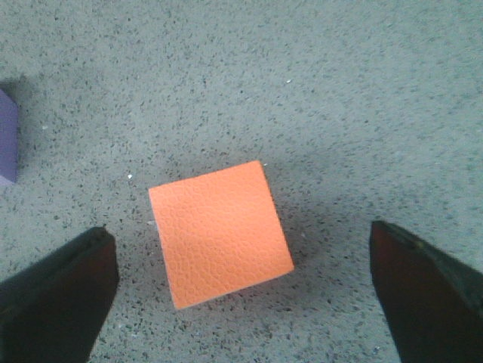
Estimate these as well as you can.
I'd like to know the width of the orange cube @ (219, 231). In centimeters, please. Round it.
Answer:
6
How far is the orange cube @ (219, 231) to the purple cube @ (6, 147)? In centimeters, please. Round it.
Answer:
15
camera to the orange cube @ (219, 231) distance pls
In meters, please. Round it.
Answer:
0.19
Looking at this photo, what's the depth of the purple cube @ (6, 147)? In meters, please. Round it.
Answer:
0.24
